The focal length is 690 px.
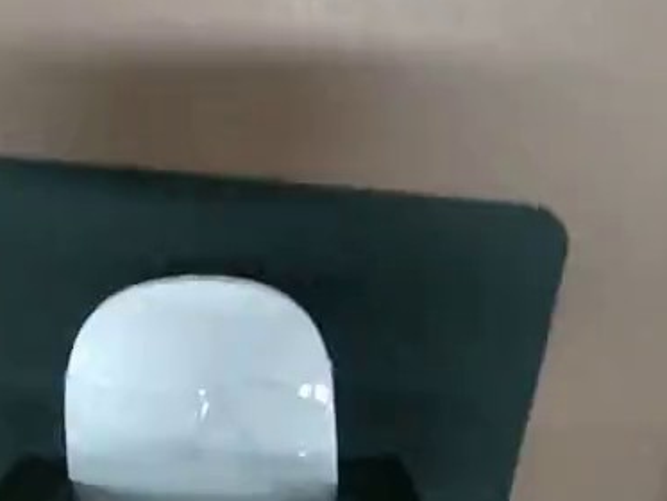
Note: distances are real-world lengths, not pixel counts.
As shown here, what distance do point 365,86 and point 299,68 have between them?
0.016 m

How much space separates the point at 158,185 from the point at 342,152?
4.5cm

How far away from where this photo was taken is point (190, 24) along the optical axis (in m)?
0.156

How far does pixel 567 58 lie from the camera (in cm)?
16.4

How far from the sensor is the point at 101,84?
0.519 feet

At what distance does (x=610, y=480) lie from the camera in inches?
7.77

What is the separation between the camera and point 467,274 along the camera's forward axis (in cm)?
17.6

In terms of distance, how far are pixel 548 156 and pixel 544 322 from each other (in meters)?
0.042

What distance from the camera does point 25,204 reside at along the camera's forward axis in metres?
0.164

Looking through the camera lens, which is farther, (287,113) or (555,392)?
(555,392)

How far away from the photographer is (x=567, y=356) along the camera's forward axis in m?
0.186

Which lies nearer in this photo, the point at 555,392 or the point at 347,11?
the point at 347,11

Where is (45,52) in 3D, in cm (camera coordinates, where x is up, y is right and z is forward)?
(4.6, -6.7, 15.5)

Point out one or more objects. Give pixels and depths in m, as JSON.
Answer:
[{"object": "white mouse", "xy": [199, 401], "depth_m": 0.128}]

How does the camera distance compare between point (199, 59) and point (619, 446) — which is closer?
point (199, 59)

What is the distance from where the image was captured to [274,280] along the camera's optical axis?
0.173m

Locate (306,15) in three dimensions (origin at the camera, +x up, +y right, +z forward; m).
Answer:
(0.053, -0.006, 0.157)

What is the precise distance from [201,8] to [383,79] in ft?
0.147
